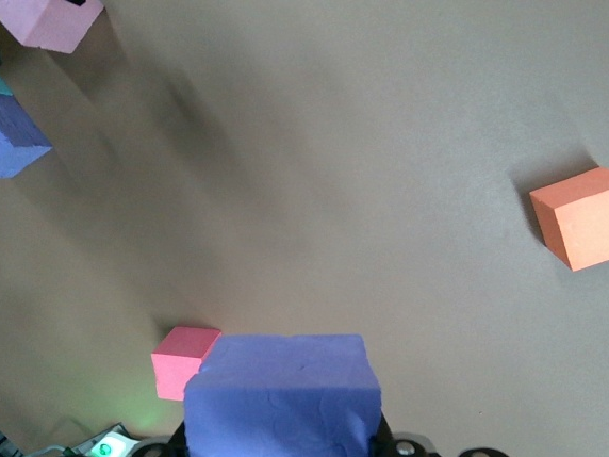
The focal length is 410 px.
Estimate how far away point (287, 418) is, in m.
0.119
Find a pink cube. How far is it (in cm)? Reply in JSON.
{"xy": [186, 346], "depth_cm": 45.8}
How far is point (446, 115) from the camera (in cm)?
37.0
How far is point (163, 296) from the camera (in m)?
0.486
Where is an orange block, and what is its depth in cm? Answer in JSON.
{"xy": [593, 215], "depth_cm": 32.4}
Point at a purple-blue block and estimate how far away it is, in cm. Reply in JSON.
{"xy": [283, 410], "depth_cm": 11.9}
